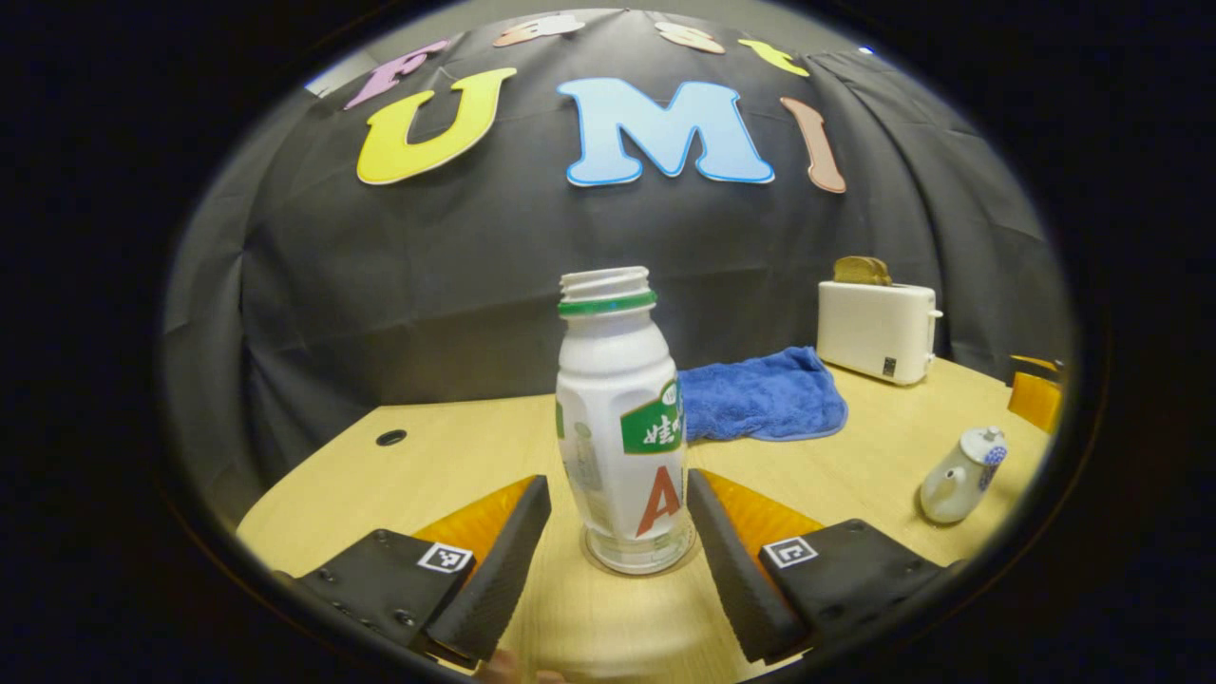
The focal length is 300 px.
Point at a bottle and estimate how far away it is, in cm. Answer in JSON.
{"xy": [618, 381], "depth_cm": 10.9}
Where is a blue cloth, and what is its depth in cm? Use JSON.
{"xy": [770, 400], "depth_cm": 34.0}
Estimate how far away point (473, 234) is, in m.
0.45
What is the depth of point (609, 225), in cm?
46.3
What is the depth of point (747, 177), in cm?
45.3
